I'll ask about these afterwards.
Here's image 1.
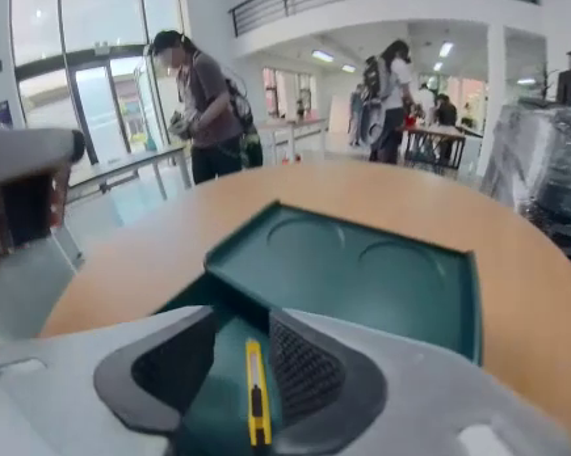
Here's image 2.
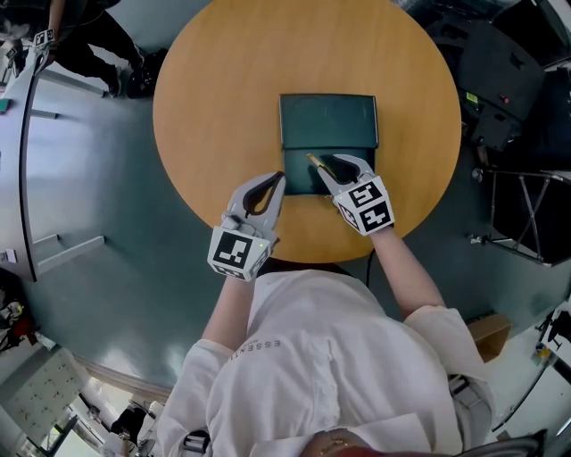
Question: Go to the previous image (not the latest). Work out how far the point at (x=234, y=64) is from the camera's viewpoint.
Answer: 360 cm

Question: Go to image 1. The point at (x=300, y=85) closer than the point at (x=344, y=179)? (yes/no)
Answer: no

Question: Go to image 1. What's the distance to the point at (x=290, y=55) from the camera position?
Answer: 399 cm

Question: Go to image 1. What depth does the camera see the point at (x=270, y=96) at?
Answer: 496 cm

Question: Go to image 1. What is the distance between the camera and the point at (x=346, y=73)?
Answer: 489 cm

